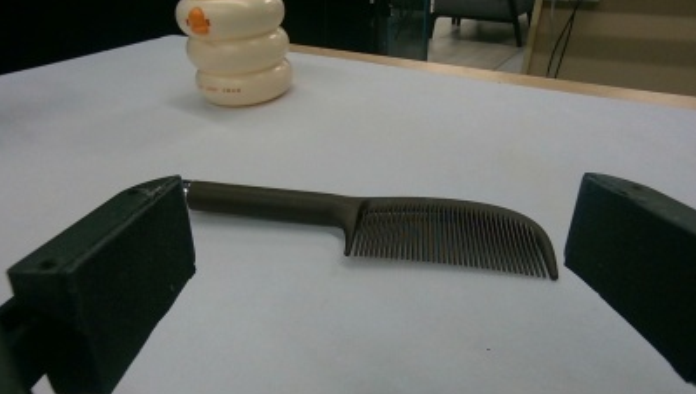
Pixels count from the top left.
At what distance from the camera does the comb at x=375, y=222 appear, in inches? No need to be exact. 8 inches or so.
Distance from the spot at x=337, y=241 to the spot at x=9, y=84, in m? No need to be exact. About 0.55 meters.
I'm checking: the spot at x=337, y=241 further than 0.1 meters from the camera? yes
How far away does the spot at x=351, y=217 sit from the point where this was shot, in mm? 213 millimeters.
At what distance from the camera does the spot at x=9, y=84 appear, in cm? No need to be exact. Maybe 50 centimeters.
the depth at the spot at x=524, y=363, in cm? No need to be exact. Its depth is about 15 centimeters.
